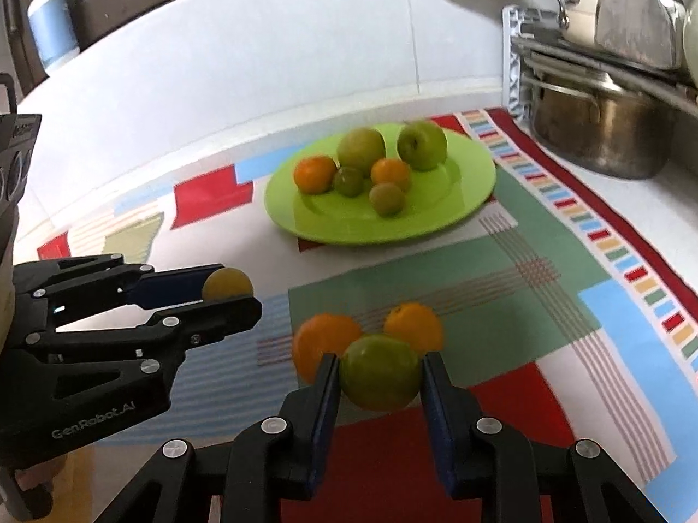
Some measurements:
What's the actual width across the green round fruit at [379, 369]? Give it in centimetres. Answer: 2.8 cm
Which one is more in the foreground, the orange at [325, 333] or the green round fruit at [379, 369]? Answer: the green round fruit
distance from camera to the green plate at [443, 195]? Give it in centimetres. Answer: 28.5 cm
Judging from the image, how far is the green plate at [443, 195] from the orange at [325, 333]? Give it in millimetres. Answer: 175 mm
